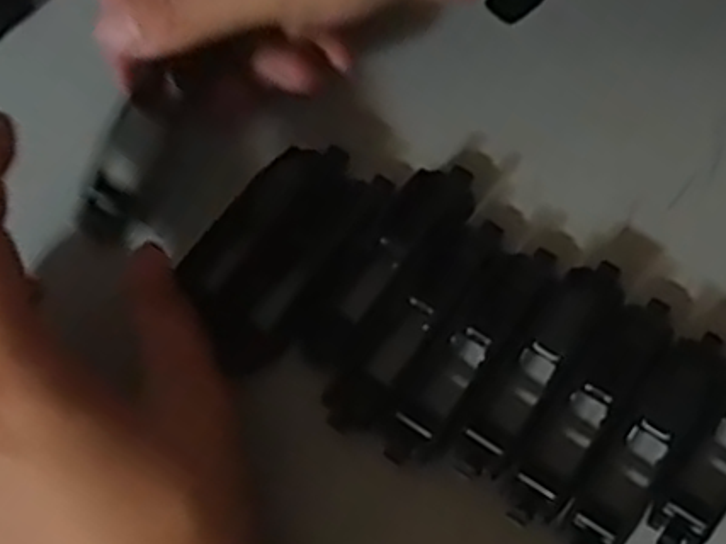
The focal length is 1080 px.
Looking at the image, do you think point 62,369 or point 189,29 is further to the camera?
point 189,29

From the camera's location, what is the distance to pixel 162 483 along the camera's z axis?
0.25m

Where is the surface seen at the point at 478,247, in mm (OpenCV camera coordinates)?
(35, -7, 317)

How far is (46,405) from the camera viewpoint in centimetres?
25.2

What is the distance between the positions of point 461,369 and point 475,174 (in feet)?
0.21

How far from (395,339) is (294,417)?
3.6cm

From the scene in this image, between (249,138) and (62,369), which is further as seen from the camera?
(249,138)

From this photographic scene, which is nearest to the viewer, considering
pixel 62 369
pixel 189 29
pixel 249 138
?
pixel 62 369

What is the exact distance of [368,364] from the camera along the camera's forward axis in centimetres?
31.2

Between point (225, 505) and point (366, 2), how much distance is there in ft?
0.45

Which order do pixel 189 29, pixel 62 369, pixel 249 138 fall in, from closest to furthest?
pixel 62 369 < pixel 189 29 < pixel 249 138

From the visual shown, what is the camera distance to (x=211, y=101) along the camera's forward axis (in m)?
0.34

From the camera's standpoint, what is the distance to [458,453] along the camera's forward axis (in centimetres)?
28.7

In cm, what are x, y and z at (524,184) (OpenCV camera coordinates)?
(5.0, -2.6, 33.3)

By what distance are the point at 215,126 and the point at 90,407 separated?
0.381ft

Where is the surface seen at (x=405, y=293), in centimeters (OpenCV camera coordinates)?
(1.3, 0.7, 30.9)

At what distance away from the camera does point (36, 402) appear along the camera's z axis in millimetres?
252

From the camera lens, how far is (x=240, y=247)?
12.88 inches

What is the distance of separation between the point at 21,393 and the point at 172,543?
0.158 ft

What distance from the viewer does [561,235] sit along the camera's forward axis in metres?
0.32

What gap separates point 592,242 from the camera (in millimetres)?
323
